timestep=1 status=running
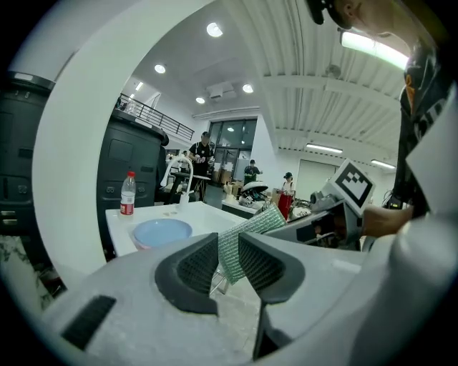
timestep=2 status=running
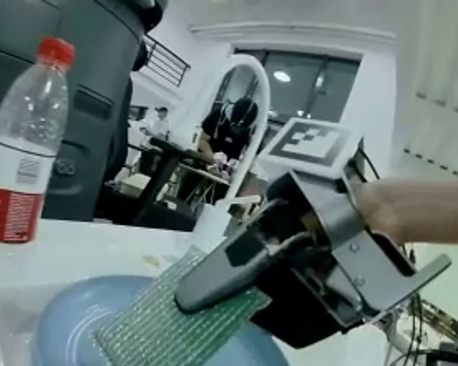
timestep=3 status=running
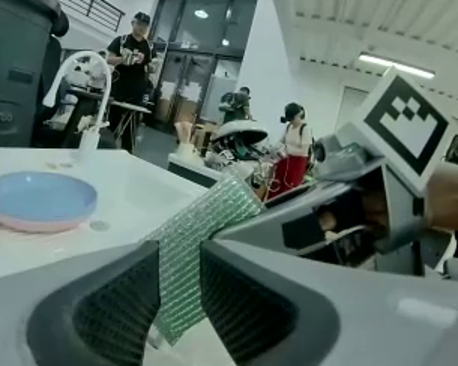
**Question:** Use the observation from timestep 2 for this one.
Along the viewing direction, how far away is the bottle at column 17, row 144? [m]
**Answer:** The depth is 0.17 metres.

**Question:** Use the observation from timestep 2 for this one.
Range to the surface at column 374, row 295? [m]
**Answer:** 0.13 metres.

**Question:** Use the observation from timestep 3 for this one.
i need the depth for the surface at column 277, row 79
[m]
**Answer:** It's roughly 4.68 metres from the lens.

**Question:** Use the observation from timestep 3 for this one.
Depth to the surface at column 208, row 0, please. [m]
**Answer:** The surface at column 208, row 0 sits about 5.03 metres away.

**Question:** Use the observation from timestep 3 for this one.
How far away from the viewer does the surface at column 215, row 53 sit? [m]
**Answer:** 5.31 metres, roughly.

